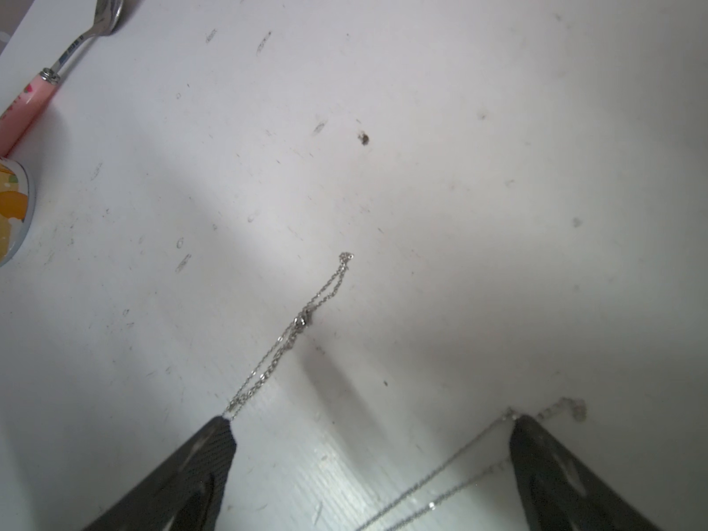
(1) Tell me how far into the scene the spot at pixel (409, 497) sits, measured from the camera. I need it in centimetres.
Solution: 10.7 cm
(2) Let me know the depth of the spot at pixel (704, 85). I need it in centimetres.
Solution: 9.0 cm
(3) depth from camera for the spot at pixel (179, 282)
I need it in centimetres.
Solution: 16.0 cm
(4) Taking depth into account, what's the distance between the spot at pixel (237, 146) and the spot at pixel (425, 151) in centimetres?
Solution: 9.8 cm
